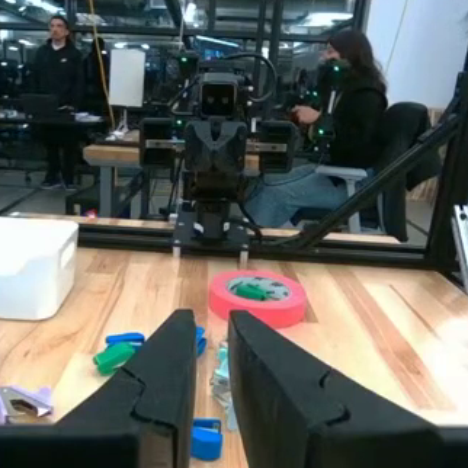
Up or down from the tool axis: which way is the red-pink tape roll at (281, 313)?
down
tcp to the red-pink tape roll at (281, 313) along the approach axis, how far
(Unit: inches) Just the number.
14.9
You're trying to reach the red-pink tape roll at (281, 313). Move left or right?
right
